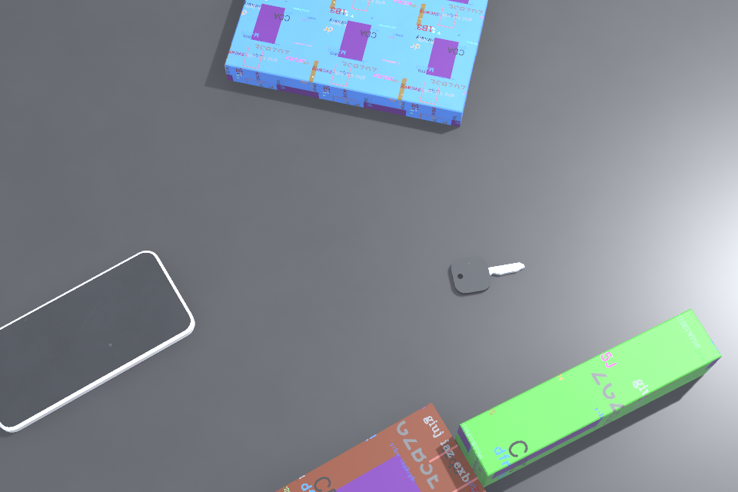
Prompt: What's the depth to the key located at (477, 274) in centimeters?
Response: About 81.5 cm.

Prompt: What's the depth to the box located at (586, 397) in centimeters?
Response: About 74.1 cm.

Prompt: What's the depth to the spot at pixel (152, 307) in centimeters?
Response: About 80.1 cm.

